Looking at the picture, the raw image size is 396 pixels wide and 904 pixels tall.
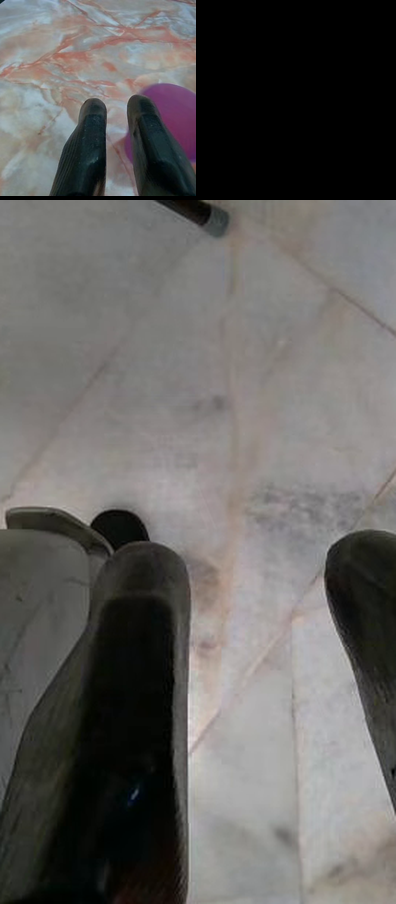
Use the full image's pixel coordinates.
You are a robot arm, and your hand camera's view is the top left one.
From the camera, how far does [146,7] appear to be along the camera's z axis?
46.1 centimetres

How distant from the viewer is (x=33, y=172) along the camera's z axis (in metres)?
0.177

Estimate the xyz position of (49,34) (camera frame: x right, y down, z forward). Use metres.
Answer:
(-0.093, -0.122, 0.322)

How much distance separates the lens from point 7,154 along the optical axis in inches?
7.25

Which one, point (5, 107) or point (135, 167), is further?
point (5, 107)

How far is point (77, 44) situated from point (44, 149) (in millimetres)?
204

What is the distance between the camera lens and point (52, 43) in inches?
12.07

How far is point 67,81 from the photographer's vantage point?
0.258 m

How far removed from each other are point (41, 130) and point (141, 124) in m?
0.164

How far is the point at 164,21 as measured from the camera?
42.4 centimetres

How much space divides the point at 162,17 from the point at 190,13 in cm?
11.1

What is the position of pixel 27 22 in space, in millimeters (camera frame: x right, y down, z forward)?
(-141, -151, 336)

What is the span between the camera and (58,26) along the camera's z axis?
343 mm

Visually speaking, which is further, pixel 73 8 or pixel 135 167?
pixel 73 8

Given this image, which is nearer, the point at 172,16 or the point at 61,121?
the point at 61,121

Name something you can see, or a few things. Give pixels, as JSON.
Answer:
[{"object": "cup", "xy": [186, 122]}]

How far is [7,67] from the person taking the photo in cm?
25.8

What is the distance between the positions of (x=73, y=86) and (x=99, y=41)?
0.130 m
